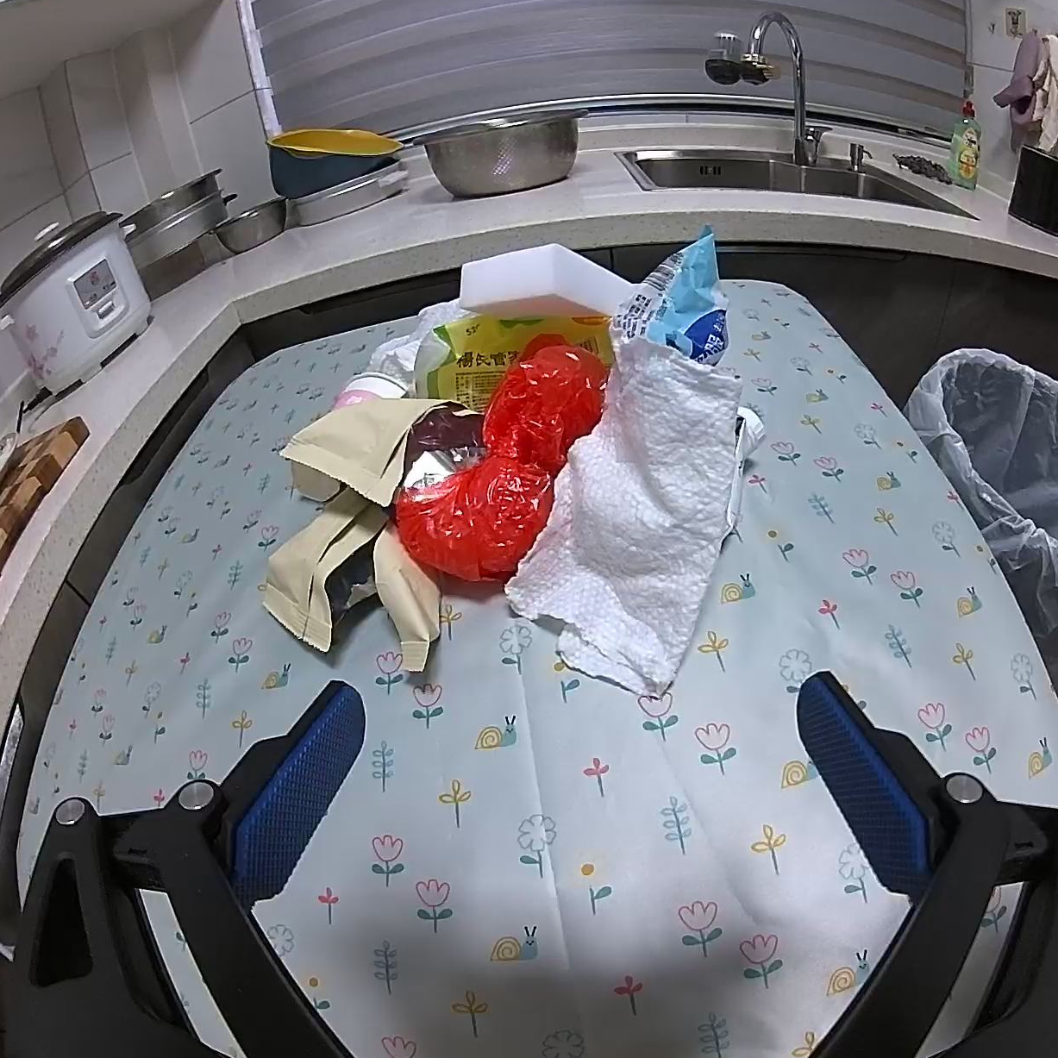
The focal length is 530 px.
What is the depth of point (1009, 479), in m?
0.44
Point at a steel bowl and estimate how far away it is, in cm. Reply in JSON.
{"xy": [502, 155], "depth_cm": 62.4}
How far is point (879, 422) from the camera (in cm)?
34.0
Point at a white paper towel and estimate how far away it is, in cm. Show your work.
Pixel: (644, 517)
Edge pixels: (575, 669), (704, 364)
Size in the image = sqrt((704 - 575)**2 + (669 - 364)**2) = 331 px
Real size ~ 15.1 cm
Distance = focal length * real size / size in the image = 530 * 15.1 / 331 = 24.2 cm
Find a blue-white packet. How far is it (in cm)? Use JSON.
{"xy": [691, 306], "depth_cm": 26.6}
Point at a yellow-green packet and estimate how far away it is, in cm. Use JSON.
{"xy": [489, 362], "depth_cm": 34.5}
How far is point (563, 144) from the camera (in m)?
0.65
